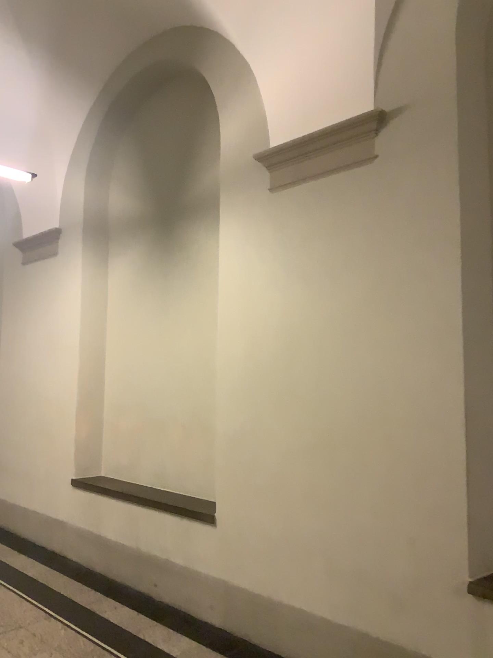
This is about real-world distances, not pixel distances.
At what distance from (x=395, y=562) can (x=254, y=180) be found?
7.99 ft

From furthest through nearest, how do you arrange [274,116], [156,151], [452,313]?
[156,151], [274,116], [452,313]

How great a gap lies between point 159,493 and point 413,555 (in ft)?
6.73

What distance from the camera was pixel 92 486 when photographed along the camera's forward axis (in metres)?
4.68

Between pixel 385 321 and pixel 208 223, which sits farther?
pixel 208 223

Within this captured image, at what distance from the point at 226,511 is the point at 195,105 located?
10.4 ft

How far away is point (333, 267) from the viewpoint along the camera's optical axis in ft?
10.3

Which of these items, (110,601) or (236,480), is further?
(110,601)

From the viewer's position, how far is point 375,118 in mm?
3004

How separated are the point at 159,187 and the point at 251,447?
2474mm

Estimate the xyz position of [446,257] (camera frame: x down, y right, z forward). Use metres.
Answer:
(-0.32, 0.99, 2.67)

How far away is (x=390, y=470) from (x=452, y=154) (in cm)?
161

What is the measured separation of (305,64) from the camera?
10.8ft

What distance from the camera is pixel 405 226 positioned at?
283 centimetres

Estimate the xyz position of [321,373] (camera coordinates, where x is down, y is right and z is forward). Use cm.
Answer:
(29, 44, 314)

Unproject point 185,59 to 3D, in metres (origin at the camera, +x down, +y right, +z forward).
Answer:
(-2.06, -0.48, 4.28)

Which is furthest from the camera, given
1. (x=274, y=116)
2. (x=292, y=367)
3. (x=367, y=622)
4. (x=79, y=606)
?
(x=79, y=606)

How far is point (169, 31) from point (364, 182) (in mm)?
2404

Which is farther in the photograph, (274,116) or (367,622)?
(274,116)

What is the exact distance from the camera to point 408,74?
2.89 metres

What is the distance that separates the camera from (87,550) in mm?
4625

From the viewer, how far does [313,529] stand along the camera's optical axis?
10.1 feet

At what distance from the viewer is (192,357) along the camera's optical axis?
4328mm
